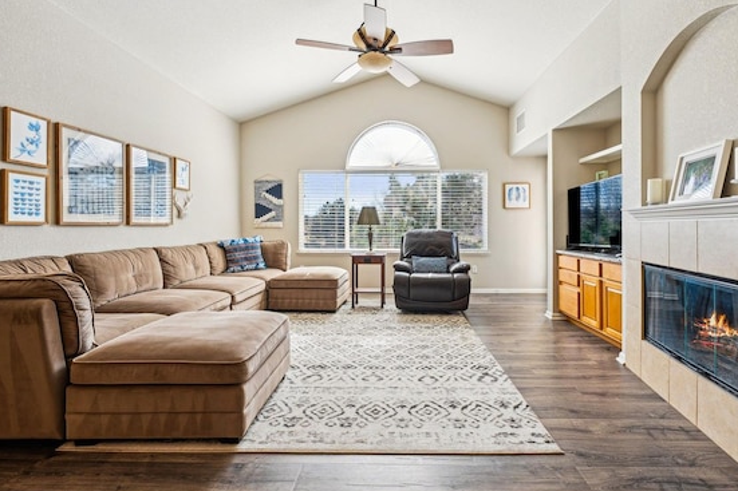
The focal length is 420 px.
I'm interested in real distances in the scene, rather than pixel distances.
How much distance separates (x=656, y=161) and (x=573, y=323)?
7.10 feet

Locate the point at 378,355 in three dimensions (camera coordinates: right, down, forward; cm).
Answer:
(8, 90, 341)

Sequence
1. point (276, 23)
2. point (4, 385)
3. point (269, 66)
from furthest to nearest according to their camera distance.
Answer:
point (269, 66), point (276, 23), point (4, 385)

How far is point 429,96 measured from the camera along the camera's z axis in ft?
21.5

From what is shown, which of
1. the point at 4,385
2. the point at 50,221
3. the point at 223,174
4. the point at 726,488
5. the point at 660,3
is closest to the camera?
the point at 726,488

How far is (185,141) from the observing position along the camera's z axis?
17.1 feet

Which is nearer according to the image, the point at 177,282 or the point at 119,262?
the point at 119,262

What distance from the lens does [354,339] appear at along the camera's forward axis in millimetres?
3916

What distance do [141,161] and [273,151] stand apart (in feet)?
8.90

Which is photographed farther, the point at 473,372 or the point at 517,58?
the point at 517,58

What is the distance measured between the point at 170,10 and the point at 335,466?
3754 millimetres

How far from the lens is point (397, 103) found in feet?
21.7

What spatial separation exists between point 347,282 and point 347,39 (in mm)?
3098

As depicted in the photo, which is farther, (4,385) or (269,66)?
(269,66)

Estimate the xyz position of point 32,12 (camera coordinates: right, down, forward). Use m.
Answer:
(-2.36, -1.64, 2.99)

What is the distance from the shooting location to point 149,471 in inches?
73.2

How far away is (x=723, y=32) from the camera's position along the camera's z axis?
83.7 inches

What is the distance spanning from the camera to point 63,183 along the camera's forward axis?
3.30 m

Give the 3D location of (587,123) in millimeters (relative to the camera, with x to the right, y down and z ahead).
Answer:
(2410, -1344, 4477)

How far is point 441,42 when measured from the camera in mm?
3456

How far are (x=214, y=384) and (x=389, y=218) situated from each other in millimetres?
4955

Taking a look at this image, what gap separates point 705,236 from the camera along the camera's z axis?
2.08m

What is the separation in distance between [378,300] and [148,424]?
417cm
